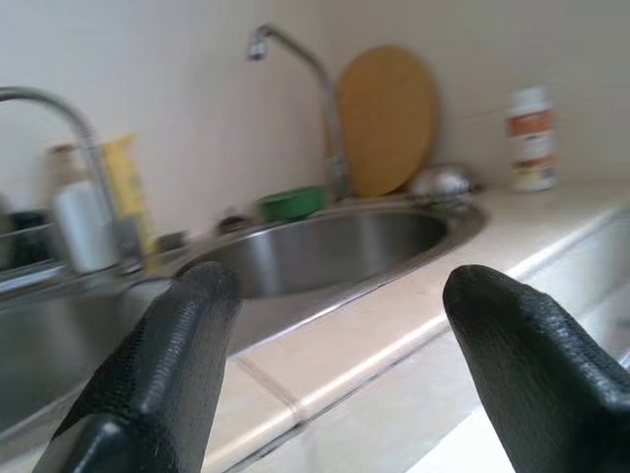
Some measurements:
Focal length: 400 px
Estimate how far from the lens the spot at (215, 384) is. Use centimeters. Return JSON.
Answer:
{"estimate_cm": 8.2}
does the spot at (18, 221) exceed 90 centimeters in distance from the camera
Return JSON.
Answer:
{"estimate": false}
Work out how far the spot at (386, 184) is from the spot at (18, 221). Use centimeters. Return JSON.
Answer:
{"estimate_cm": 58.5}
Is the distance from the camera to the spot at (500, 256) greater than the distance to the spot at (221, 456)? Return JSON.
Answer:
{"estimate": true}
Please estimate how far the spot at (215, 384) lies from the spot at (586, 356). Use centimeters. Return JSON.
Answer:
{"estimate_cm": 6.7}
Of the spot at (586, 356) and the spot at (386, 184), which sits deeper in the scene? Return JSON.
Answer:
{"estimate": "spot at (386, 184)"}
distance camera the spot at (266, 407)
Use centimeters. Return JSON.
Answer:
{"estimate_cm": 18.7}
